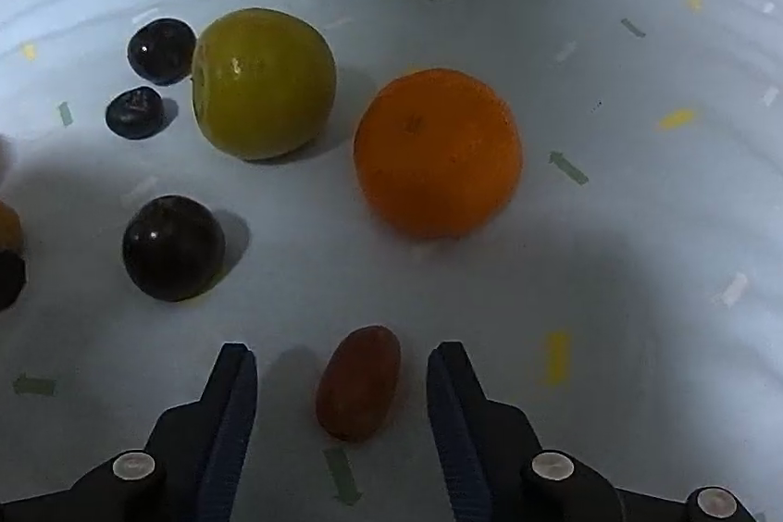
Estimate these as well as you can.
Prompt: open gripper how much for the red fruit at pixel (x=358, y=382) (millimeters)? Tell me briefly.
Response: 18 millimeters or so.

